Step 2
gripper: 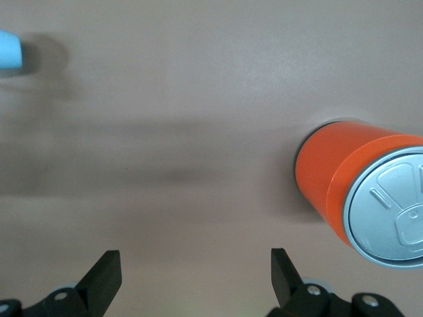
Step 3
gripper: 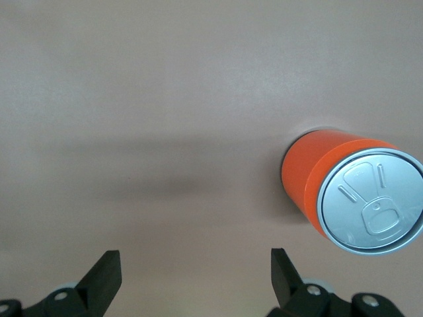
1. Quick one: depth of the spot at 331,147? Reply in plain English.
Its depth is about 405 millimeters.
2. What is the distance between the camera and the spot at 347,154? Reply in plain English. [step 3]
It's about 367 millimeters away.
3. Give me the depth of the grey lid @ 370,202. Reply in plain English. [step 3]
I'd say 367 millimeters.
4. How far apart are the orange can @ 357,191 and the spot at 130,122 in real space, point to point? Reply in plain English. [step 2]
About 410 millimeters apart.
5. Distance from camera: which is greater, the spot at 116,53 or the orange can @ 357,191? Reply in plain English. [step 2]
The spot at 116,53, I'd say.
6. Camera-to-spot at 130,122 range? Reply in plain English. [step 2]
Around 510 millimeters.
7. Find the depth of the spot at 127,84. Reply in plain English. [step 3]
Close to 550 millimeters.
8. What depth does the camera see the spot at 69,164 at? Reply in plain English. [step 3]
I'd estimate 592 millimeters.
